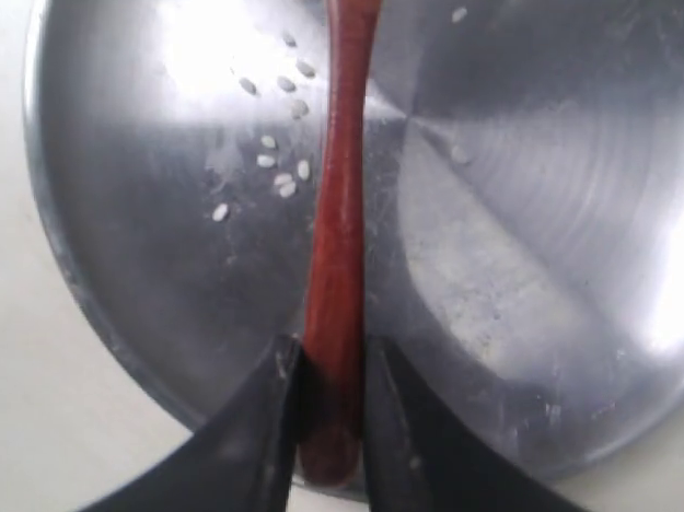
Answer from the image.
Input: Estimate how far from the lens the plate at [514, 210] is. Measure in centimeters.
Output: 15.3cm
Input: From this vantage point, how far off is the surface at [39, 429]? Measure in centimeters.
Output: 15.8cm
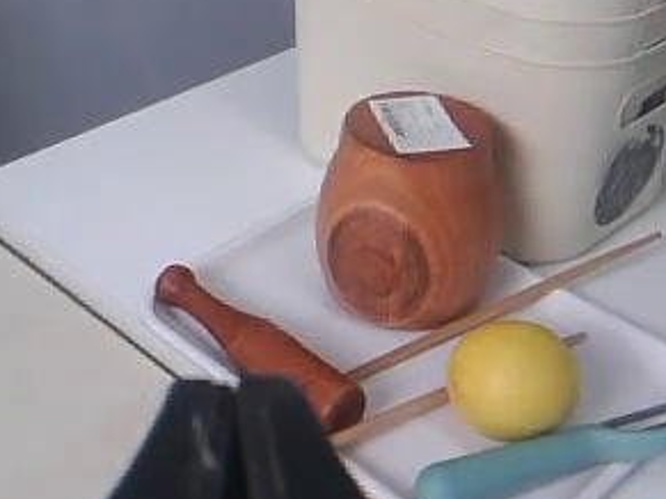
Input: Estimate how far from the lens the wooden jar at [410, 211] is. Measure in centimeters.
Output: 58.0cm
Input: From this vantage point, how far off is the surface at [213, 124]? Measure in centimeters.
Output: 81.5cm
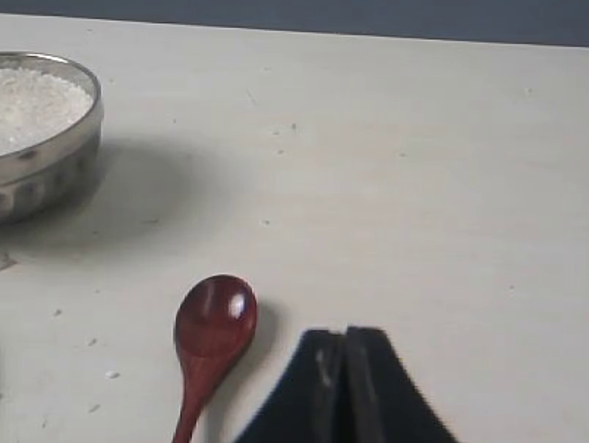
Input: Estimate how far from the lens the surface at [424, 87] is. Measure in centimeters.
Output: 58.0cm
Input: From this vantage point, how far off is the spoon at [208, 332]? Measure in centimeters.
Output: 35.2cm
